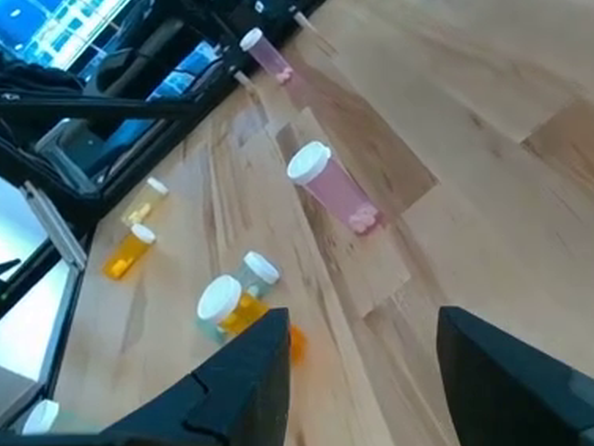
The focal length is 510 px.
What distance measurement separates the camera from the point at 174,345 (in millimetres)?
395

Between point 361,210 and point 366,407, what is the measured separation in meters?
0.122

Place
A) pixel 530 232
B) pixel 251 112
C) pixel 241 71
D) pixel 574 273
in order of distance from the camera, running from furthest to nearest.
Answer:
1. pixel 241 71
2. pixel 251 112
3. pixel 530 232
4. pixel 574 273

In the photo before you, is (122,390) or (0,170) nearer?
(122,390)

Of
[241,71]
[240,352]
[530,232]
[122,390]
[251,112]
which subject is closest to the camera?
[240,352]

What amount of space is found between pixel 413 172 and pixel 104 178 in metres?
0.603

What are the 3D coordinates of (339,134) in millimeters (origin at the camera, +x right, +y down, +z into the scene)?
(36, -72, 418)

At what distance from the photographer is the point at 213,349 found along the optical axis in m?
0.356

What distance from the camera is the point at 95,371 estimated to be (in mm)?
466

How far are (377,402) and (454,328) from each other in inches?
6.17

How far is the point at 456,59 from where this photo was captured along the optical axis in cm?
36.7

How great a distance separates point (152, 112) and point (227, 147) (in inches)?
7.18

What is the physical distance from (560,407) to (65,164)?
2.620 feet

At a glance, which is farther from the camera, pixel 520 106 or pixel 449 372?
pixel 520 106

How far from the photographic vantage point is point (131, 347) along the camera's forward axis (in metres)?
0.442

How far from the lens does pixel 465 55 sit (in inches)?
14.19

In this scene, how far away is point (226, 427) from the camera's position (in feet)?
0.195

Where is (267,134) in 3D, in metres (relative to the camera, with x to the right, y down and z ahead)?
(-0.029, -0.089, 0.524)

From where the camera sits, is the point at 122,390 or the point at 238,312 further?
the point at 122,390

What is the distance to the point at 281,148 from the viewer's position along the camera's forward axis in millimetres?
479

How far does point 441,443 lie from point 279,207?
246 millimetres

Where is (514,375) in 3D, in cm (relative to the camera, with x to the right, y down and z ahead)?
(3.1, 2.2, 7.1)

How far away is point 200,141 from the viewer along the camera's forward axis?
66.3 centimetres
